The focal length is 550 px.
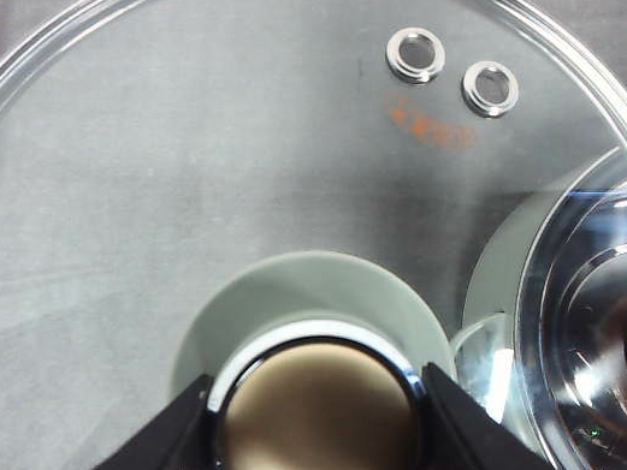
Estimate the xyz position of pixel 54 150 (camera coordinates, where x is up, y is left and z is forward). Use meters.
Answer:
(0.071, 0.219, 0.474)

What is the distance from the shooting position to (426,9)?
0.464 metres

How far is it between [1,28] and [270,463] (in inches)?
21.01

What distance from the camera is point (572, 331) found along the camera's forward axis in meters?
0.369

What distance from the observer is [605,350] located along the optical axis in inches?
14.53

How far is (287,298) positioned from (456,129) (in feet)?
1.176

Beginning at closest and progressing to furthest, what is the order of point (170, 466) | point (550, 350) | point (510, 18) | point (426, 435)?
point (170, 466) < point (426, 435) < point (510, 18) < point (550, 350)

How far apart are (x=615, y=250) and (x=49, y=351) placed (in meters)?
0.430

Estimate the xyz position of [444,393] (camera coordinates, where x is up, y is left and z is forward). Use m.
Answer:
(-0.032, -0.026, 0.108)

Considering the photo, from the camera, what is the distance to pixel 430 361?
0.416 ft

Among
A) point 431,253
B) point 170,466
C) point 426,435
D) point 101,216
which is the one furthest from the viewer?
point 101,216

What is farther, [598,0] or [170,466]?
[598,0]

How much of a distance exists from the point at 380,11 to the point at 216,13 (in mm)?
142

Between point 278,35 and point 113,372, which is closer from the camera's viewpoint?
point 113,372

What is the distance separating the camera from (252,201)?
448 millimetres

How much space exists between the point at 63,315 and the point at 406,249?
28.0cm

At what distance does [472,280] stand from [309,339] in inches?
12.58

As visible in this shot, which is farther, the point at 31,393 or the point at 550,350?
the point at 31,393

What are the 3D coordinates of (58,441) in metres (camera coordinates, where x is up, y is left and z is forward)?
(-0.160, 0.197, 0.425)

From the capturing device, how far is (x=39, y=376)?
0.437m

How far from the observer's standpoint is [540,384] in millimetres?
277

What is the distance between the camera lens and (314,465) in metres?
0.099

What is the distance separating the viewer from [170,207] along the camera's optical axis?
45.4 cm
